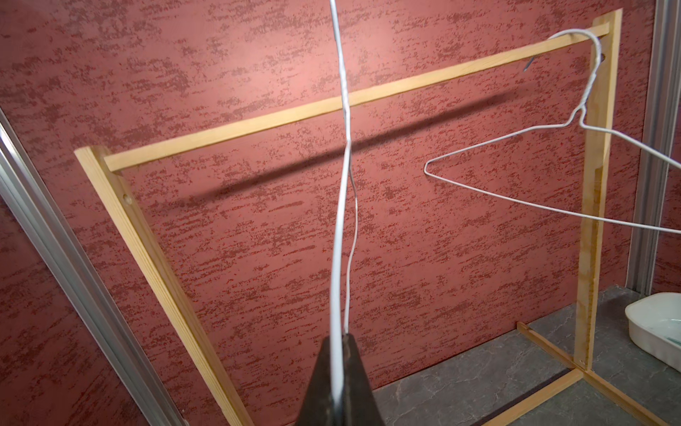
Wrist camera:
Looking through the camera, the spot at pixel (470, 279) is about 56.0 centimetres away.
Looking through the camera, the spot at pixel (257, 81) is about 38.3 centimetres away.
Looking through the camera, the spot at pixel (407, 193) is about 47.6 centimetres away.
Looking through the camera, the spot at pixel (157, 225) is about 41.3 centimetres away.
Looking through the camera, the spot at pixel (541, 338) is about 56.1 centimetres away.
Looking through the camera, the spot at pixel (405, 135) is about 44.6 centimetres away.
